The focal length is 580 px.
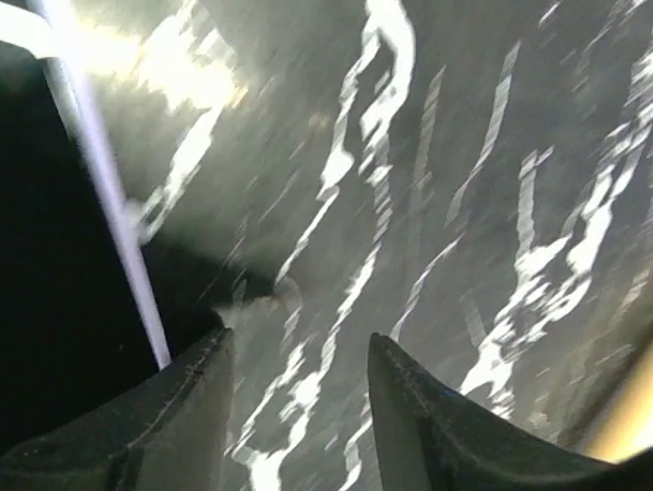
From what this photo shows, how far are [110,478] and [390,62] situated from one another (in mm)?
118

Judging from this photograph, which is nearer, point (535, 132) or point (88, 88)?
point (88, 88)

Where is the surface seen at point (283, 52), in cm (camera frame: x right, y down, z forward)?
(-1.0, -4.2, 12.8)

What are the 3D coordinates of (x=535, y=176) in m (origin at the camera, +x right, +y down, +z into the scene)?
(0.071, -0.023, 0.198)

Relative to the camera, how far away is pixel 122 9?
10.5cm

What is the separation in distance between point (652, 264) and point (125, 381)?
10.00 inches

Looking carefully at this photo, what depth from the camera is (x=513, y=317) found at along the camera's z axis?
0.226m

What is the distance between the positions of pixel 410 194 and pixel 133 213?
0.080m

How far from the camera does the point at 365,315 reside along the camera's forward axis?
0.176m

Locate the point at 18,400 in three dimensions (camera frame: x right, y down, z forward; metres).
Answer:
(-0.067, 0.034, 0.120)

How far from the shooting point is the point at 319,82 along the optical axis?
0.446 ft

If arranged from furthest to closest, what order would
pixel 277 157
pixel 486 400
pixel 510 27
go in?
pixel 486 400
pixel 510 27
pixel 277 157

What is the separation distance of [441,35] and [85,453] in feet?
0.424

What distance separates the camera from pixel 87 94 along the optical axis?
0.107m

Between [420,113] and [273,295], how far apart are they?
2.48 inches

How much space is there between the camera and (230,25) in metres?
0.119

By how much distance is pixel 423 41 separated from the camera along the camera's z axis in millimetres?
149

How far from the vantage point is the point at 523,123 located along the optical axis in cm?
18.4

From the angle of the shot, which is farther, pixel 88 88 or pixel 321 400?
pixel 321 400

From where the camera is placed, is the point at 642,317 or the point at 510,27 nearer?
the point at 510,27

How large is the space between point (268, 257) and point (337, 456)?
8.8 centimetres

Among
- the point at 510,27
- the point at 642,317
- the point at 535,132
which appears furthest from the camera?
the point at 642,317

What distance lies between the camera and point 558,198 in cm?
21.2
